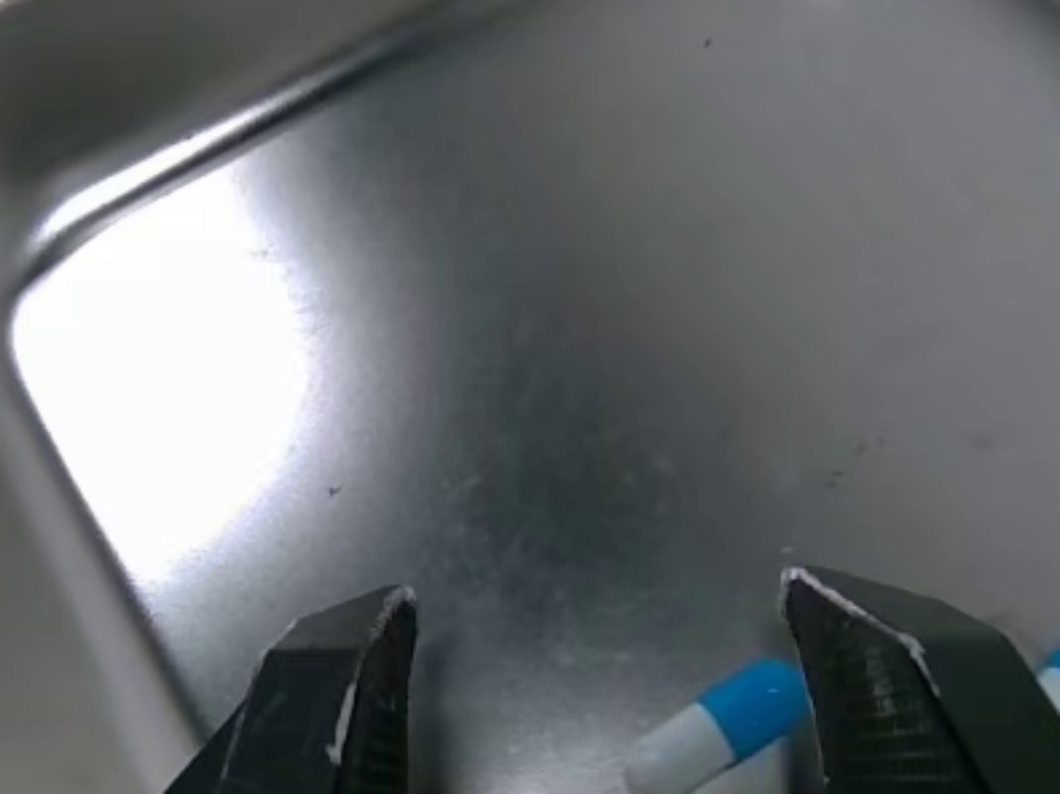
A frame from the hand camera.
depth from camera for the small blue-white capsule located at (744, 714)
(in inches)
about 4.3 inches
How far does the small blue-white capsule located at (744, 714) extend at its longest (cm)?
about 2.1 centimetres
